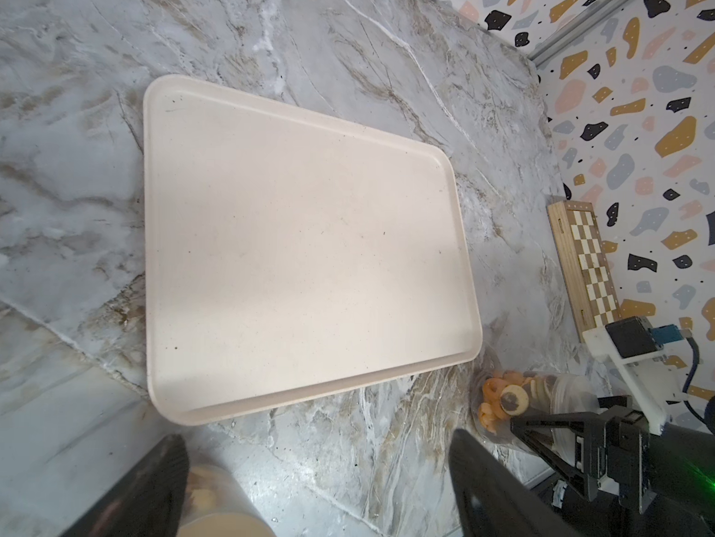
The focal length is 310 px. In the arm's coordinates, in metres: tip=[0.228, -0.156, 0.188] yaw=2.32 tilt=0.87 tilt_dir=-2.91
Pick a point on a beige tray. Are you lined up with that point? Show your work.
Beige tray: pixel (311, 293)
Going straight down, the gripper lands at: (206, 395)
Error right in the picture ≈ 0.090 m
Error up in the picture ≈ 0.082 m
Picture right, in the arm's axes = (cos(yaw), sin(yaw)) = (cos(2.32), sin(2.32)) = (-0.681, 0.732)
Picture up, in the arm's axes = (-sin(yaw), cos(yaw)) = (-0.732, -0.681)
Move = error right × picture right + error up × picture up = 0.090 × (-0.681, 0.732) + 0.082 × (-0.732, -0.681) = (-0.121, 0.010) m
New position = tip + move = (0.228, -0.156) + (-0.121, 0.010) = (0.107, -0.146) m
Length of the move = √((-0.121)² + 0.010²) = 0.121 m
Lined up (within 0.02 m)? 0.121 ≥ 0.02, so no
